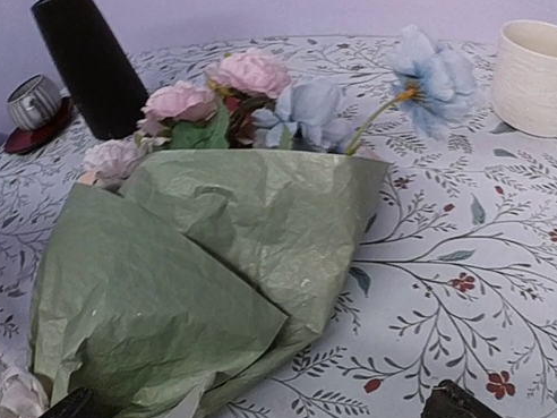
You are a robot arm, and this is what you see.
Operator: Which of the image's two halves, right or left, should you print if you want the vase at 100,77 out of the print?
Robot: right
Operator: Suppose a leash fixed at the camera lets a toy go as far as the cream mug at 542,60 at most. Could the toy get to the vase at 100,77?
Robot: no
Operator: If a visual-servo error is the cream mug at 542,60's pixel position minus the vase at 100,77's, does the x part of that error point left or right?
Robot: right
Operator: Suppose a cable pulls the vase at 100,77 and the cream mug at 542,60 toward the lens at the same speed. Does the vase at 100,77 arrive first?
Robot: no
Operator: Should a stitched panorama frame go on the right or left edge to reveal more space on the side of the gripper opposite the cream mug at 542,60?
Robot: left
